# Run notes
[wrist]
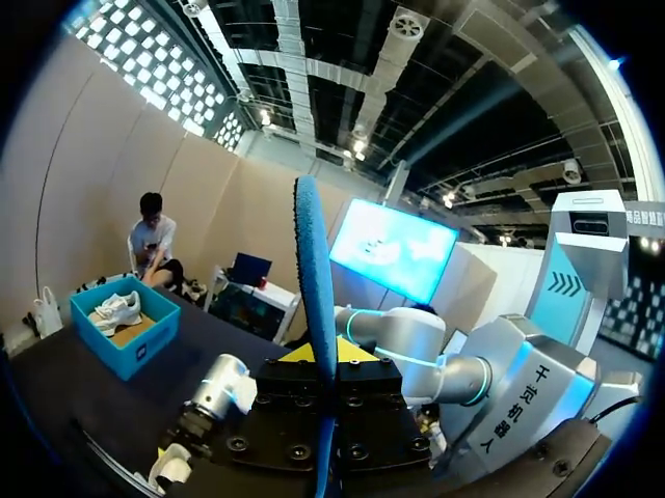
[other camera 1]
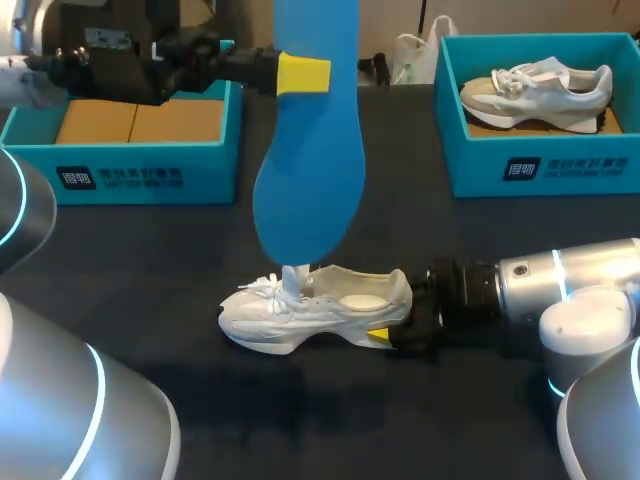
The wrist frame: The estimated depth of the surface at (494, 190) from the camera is 4.7m.
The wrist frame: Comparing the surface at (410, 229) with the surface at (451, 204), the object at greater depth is the surface at (451, 204).
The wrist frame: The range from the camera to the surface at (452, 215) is 7.0m.
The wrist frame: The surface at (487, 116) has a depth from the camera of 2.7m.
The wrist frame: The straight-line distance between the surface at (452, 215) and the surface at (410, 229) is 6.6m.
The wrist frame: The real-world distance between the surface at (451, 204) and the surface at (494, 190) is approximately 1.8m.
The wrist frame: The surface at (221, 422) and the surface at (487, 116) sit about 4.9m from each other.
